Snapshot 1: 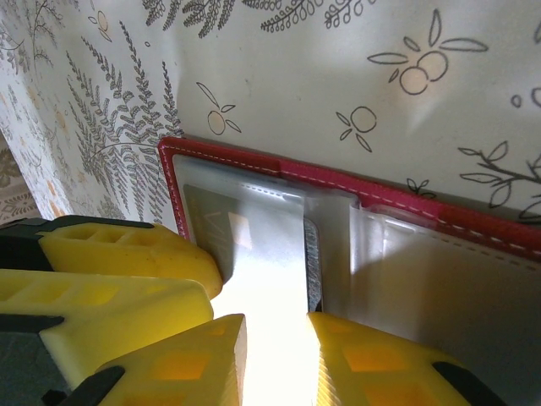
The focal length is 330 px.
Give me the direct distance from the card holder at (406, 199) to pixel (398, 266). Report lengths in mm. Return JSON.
{"value_mm": 16}

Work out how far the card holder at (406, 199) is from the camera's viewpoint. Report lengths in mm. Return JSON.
{"value_mm": 66}

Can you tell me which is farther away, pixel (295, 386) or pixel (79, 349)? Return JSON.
{"value": "pixel (295, 386)"}

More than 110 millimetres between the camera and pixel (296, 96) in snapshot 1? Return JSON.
{"value": false}

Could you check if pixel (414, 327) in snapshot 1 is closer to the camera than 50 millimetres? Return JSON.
{"value": false}

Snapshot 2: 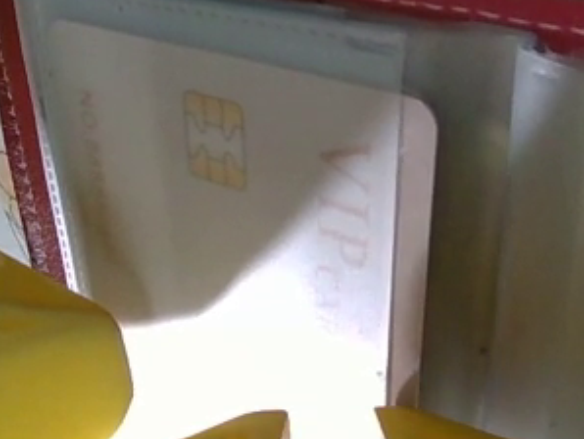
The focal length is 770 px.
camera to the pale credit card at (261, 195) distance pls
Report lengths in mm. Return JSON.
{"value_mm": 91}

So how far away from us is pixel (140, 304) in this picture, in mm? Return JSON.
{"value_mm": 117}

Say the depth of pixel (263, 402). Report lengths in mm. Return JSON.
{"value_mm": 111}

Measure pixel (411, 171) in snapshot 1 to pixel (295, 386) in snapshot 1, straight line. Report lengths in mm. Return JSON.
{"value_mm": 100}

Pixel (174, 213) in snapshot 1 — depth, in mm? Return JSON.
{"value_mm": 142}

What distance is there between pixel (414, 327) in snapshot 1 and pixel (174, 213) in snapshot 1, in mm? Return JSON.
{"value_mm": 103}

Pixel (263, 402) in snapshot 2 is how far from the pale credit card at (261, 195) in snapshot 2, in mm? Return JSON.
{"value_mm": 35}

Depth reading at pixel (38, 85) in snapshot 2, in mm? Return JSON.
{"value_mm": 108}

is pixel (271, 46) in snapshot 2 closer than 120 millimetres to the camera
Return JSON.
{"value": true}

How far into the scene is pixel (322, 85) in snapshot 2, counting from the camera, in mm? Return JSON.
{"value_mm": 79}

